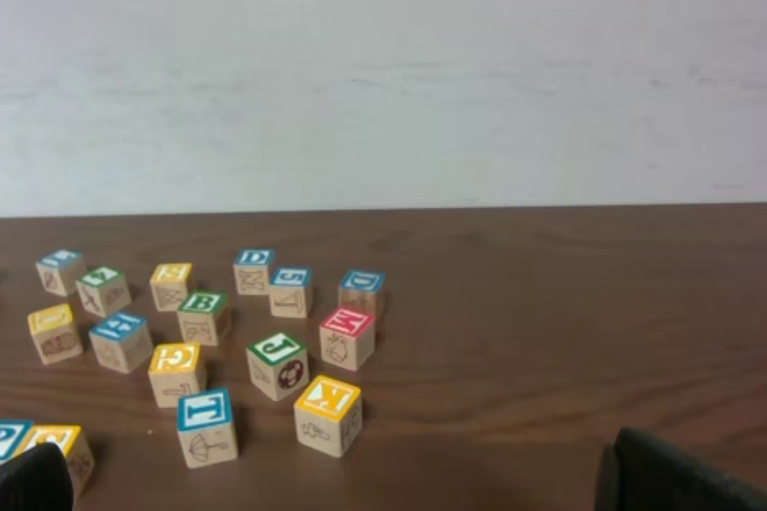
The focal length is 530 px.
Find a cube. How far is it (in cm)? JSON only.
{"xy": [326, 408], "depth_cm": 30.1}
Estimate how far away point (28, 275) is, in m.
0.521
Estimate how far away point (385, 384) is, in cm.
36.2
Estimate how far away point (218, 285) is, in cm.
48.7
